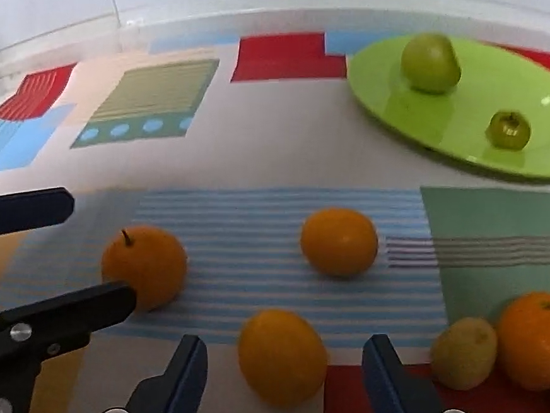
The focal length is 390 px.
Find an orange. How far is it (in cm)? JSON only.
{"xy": [280, 352], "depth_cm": 13.3}
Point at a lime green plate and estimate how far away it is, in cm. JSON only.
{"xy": [497, 79], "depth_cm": 29.9}
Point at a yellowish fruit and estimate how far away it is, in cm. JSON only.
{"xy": [462, 355], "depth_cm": 12.8}
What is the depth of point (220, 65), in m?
0.354
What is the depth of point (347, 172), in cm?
23.4
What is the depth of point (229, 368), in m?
0.157
